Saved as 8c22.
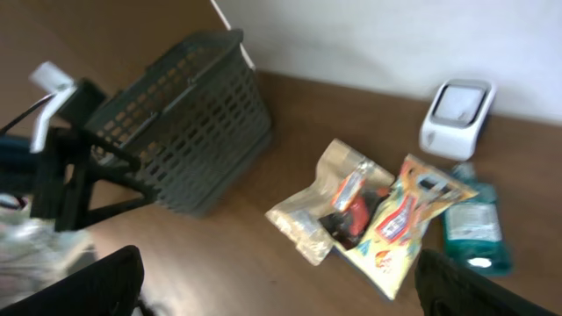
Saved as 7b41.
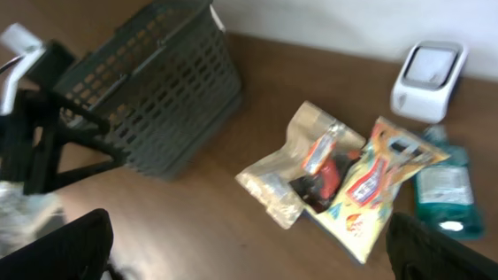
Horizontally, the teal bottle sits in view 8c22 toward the right.
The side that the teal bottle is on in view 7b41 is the right.
